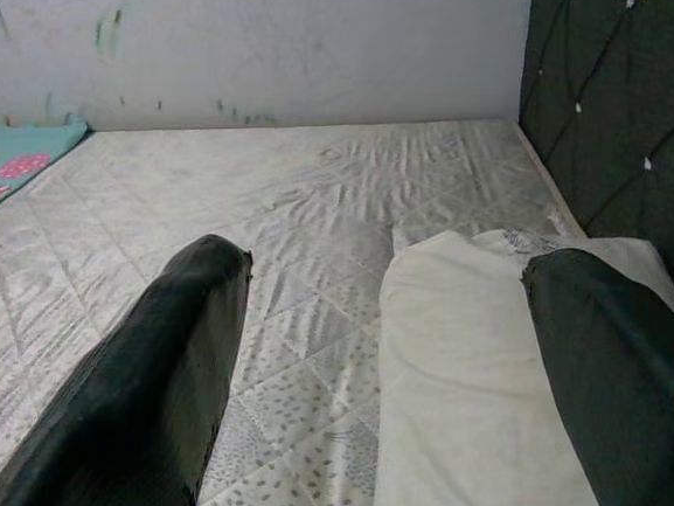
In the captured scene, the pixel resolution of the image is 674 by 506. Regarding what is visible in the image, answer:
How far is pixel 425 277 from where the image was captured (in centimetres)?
54.7

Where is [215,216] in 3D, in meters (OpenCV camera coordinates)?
(-0.235, -0.070, 0.938)

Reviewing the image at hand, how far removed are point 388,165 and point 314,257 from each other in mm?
355

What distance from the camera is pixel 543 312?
0.318 ft

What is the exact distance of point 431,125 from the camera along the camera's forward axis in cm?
120.4

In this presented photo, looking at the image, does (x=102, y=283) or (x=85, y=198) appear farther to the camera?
(x=85, y=198)

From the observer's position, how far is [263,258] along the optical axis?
80.7 centimetres

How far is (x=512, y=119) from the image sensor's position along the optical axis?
3.883ft

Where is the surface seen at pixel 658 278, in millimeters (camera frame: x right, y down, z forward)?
(323, 26, 471)

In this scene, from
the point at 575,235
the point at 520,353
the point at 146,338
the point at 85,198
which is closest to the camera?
the point at 146,338

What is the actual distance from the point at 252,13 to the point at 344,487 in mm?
1127

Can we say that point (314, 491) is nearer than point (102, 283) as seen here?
Yes

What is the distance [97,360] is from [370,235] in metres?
0.781

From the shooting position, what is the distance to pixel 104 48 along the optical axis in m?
1.327

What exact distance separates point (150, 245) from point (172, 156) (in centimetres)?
42.7

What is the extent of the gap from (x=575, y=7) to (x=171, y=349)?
92.8 centimetres

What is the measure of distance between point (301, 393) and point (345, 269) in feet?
0.796

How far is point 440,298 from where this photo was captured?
1.620ft

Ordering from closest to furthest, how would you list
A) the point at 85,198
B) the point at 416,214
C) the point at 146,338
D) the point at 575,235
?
1. the point at 146,338
2. the point at 575,235
3. the point at 416,214
4. the point at 85,198

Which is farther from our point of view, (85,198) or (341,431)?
(85,198)

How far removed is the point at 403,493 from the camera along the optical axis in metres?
0.350

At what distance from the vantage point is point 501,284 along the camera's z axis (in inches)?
18.53

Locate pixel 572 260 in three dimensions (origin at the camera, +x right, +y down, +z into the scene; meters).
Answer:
(0.046, 0.001, 0.091)
